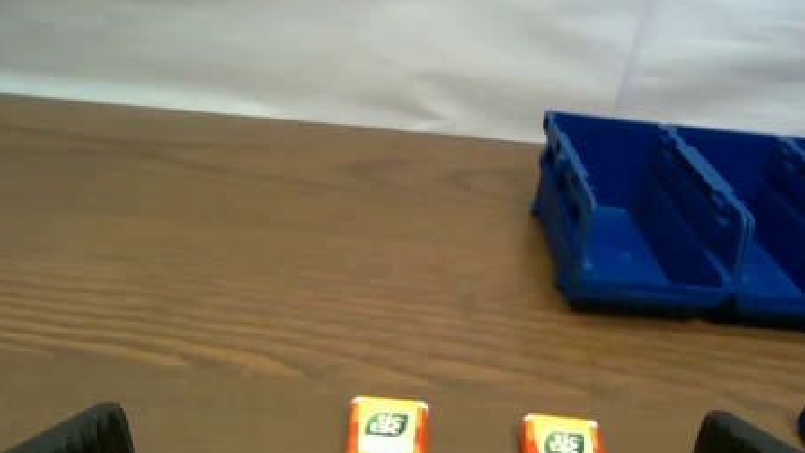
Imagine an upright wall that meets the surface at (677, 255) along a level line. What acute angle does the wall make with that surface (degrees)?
1
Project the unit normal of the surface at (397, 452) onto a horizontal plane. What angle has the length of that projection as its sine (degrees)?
2
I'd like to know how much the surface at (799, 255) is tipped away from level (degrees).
89
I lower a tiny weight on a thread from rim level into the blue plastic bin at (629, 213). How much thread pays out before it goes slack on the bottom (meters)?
0.081
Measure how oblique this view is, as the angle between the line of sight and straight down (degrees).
58
